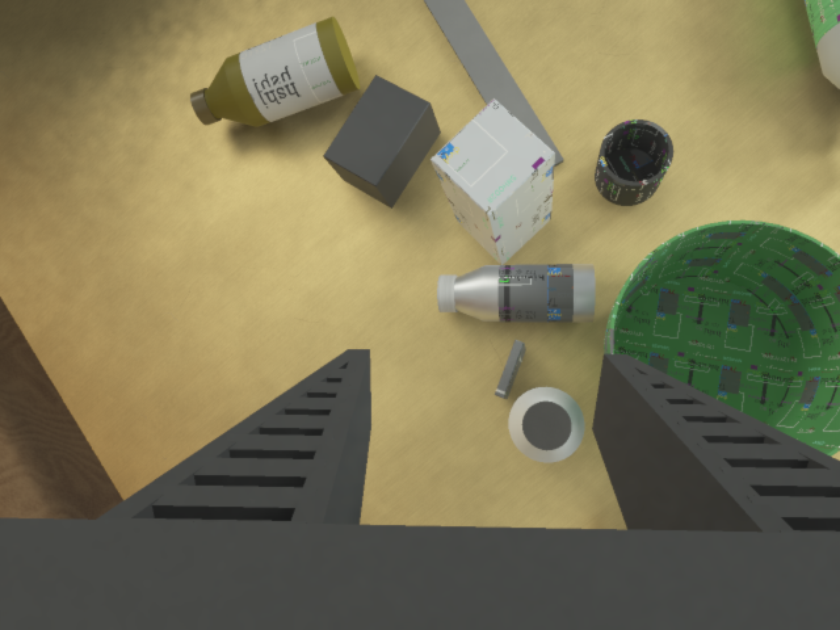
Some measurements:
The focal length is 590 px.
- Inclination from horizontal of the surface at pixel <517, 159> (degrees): 0
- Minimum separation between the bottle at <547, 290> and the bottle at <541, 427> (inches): 2
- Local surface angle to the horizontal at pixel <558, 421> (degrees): 0
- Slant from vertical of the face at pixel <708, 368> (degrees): 90
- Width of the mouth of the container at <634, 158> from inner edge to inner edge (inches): 2
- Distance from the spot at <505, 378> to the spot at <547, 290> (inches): 3
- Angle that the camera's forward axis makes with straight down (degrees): 15
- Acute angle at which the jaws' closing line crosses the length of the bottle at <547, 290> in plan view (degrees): 1
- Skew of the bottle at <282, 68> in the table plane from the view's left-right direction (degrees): 15
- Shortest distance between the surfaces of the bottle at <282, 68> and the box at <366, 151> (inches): 1
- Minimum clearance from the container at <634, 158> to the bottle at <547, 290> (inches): 2
